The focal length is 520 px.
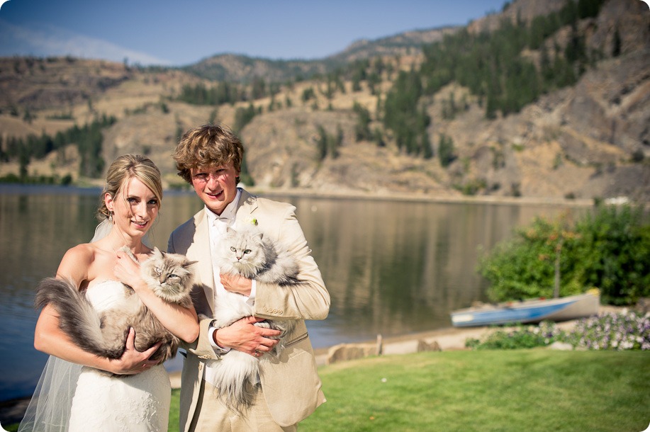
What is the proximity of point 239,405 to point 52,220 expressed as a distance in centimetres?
5099

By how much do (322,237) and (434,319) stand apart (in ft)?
79.7

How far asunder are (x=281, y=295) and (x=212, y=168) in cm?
88

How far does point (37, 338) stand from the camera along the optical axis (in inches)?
112

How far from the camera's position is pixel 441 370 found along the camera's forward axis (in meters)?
8.62

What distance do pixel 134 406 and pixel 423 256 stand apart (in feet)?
116

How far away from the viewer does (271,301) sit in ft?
9.79

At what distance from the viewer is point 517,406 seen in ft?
22.5

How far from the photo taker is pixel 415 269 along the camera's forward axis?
106 feet

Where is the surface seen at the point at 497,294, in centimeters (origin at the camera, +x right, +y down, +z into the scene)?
(650, 297, 1953)

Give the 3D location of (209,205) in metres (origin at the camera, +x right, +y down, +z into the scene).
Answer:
(-0.74, -0.07, 3.34)

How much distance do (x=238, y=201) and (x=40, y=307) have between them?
128 centimetres

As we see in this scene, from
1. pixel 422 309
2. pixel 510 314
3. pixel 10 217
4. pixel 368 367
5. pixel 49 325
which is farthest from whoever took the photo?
pixel 10 217

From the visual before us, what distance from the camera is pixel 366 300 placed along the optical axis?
24219 millimetres

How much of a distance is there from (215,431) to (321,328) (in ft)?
53.9

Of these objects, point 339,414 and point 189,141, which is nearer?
point 189,141

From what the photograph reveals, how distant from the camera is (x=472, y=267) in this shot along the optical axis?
1314 inches

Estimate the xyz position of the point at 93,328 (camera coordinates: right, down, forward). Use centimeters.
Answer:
(-127, 62, 286)

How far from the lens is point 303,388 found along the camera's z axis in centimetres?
328

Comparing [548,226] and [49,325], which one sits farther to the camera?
[548,226]

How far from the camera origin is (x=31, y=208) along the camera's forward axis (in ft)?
195

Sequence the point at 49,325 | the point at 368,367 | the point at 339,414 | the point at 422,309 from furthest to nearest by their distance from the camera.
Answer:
the point at 422,309 > the point at 368,367 > the point at 339,414 > the point at 49,325

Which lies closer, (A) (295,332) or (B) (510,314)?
(A) (295,332)
